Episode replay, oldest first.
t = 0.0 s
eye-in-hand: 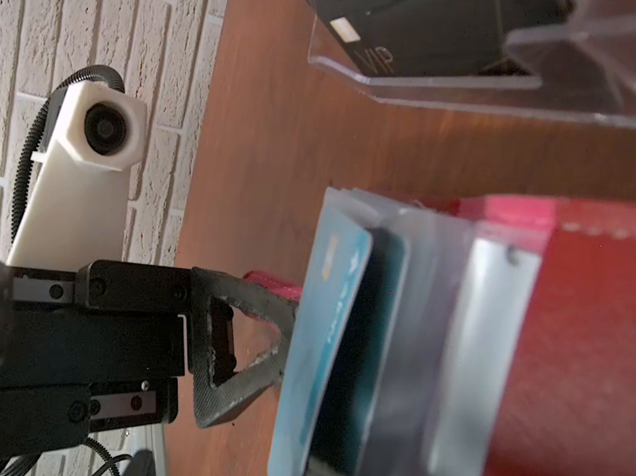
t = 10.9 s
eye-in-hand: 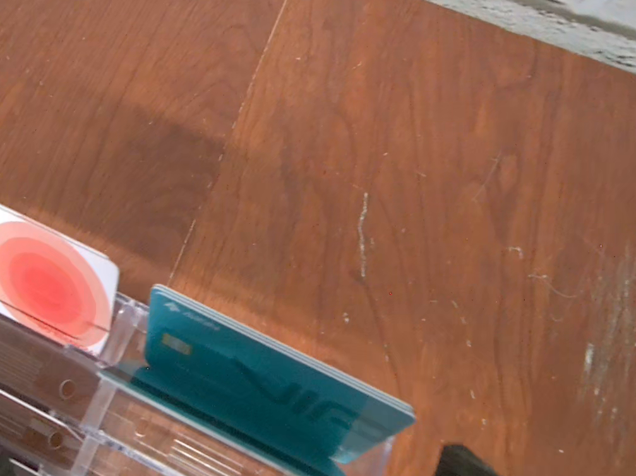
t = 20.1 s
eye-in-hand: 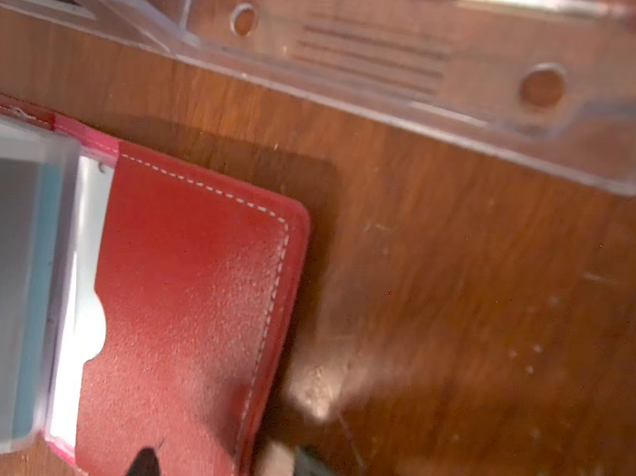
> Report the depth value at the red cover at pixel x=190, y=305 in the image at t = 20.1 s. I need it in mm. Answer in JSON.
{"answer_mm": 102}
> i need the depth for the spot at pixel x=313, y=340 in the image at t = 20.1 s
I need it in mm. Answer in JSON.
{"answer_mm": 100}
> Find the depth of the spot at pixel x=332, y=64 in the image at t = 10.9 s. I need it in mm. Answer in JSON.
{"answer_mm": 306}
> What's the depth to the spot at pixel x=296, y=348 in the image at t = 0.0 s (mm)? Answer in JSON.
{"answer_mm": 101}
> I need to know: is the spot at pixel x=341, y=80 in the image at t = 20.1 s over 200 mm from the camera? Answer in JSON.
{"answer": false}
